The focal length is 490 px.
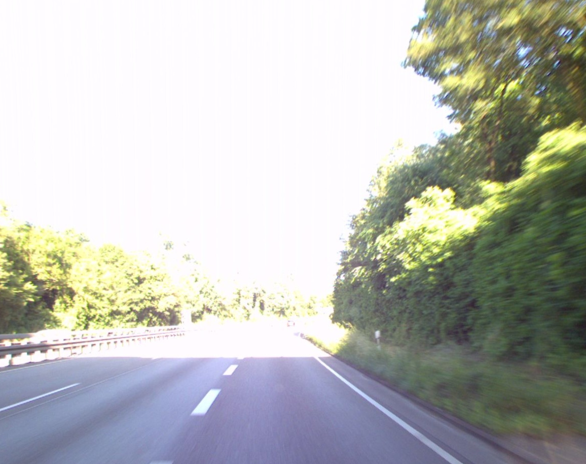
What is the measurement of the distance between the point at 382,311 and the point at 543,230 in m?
17.3

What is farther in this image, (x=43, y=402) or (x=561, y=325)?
(x=561, y=325)

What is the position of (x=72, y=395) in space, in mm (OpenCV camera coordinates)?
(-4673, 3385, 9603)

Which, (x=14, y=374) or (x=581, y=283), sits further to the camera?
(x=14, y=374)

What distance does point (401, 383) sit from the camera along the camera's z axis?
33.3 feet

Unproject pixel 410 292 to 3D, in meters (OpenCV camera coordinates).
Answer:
(4.77, 2.58, 20.62)

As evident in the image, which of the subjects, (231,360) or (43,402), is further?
(231,360)

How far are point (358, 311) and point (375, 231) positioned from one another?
12.2 metres

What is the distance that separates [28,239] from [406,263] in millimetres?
51459

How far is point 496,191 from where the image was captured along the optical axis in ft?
48.3

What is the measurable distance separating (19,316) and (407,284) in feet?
140

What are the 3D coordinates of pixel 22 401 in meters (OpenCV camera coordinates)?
(-5.34, 3.26, 8.87)

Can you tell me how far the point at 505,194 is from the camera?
14557 millimetres

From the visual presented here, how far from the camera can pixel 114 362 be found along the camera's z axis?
1769 cm

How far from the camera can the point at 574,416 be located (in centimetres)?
633

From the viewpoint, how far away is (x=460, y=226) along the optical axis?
55.1 ft

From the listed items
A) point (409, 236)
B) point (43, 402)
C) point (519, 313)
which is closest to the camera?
point (43, 402)

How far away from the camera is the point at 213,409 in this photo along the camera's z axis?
8046 mm

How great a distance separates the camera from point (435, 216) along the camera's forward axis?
831 inches

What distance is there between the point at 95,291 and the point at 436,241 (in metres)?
60.7

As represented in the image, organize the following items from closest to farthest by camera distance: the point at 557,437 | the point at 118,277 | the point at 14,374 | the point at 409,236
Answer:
1. the point at 557,437
2. the point at 14,374
3. the point at 409,236
4. the point at 118,277

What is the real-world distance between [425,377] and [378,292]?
1941cm

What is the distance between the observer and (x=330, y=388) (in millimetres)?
10678
